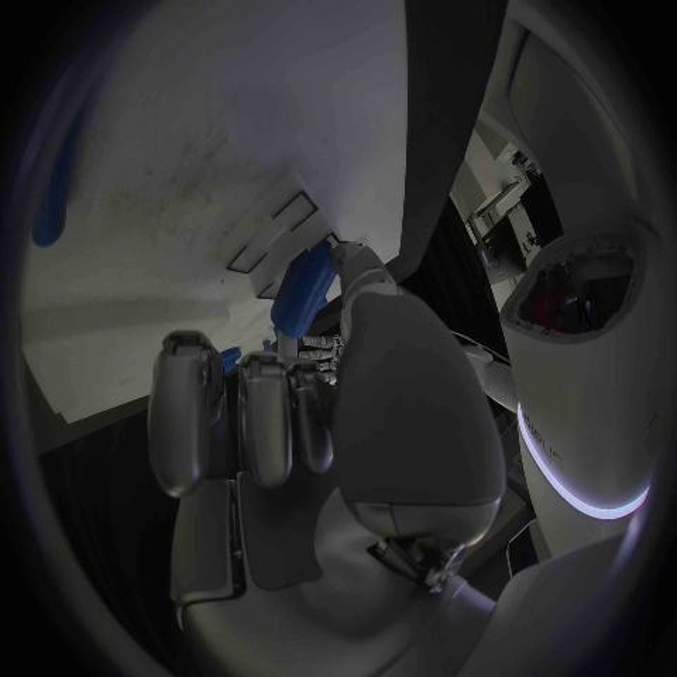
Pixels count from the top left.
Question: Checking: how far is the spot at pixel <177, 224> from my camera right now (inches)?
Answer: That's 2.6 inches.

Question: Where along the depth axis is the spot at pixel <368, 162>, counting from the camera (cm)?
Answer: 10.1 centimeters or so.

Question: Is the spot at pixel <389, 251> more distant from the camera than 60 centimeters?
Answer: No.

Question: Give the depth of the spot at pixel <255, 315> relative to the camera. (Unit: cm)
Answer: Roughly 21.1 centimeters.

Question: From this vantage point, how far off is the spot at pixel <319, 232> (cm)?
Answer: 11.3 centimeters from the camera.

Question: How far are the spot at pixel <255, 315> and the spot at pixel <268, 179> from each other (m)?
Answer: I'd say 0.149 meters.

